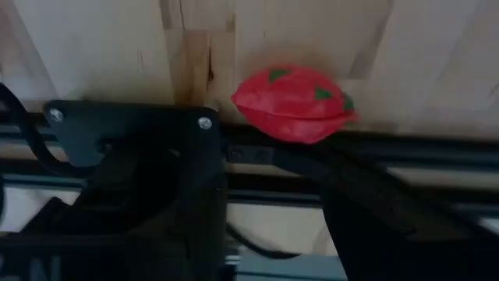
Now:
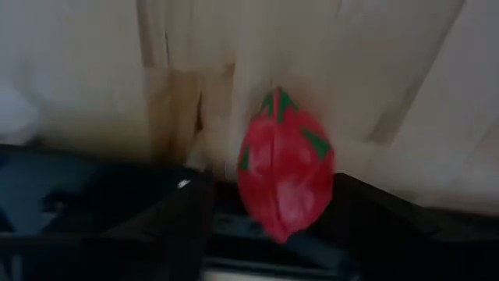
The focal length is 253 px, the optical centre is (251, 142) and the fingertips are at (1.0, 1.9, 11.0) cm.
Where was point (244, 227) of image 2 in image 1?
[253, 155]
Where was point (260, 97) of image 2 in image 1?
[257, 47]
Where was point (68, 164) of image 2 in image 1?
[114, 111]
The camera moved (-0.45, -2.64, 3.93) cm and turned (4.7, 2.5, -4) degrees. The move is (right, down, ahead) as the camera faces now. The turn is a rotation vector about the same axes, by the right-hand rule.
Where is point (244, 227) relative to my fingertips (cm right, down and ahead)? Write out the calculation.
Same point in image 1: (253, 155)
Lens distortion: small
With the camera's turn undone = (253, 155) rotated by (-4.7, -2.5, 4) degrees = (240, 176)
Shift in y = 176 - 227 = -51 px
Pixels from centre = 176 - 142 = 34 px
Depth = (focal length × move down - pixels from centre × move ahead) / shift = (253 × (-2.64) - 34 × 3.93) / (-51) = (-667.92 - 133.62) / (-51) = -801.54 / (-51) = 15.7 cm
Right of the camera = (x - centre x) × depth / focal length = (244 - 251) × 15.7 / 253 = -0.4 cm
Down from the camera = (y - centre y) × depth / focal length = (227 - 142) × 15.7 / 253 = 5.3 cm
From the fingertips = (right, down, depth) - fingertips = (-0.4, 5.3, 15.7) - (1.0, 1.9, 11.0) = (-1.4, 3.4, 4.7) cm
Would closing now pinch that exact spot? no
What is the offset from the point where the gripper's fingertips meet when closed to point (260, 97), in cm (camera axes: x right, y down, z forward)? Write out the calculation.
Same point in image 1: (257, 47)
Lens distortion: small
With the camera's turn undone = (257, 47) rotated by (-4.7, -2.5, 4) degrees = (252, 70)
Shift in y = 70 - 97 = -27 px
Pixels from centre = 70 - 142 = -72 px
Depth = (focal length × move down - pixels from centre × move ahead) / shift = (253 × (-2.64) - (-72) × 3.93) / (-27) = (-667.92 - (-282.96)) / (-27) = -384.96 / (-27) = 14.3 cm
Right of the camera = (x - centre x) × depth / focal length = (260 - 251) × 14.3 / 253 = 0.5 cm
Down from the camera = (y - centre y) × depth / focal length = (97 - 142) × 14.3 / 253 = -2.5 cm
From the fingertips = (right, down, depth) - fingertips = (0.5, -2.5, 14.3) - (1.0, 1.9, 11.0) = (-0.5, -4.4, 3.3) cm
Would closing now pinch that exact spot? no
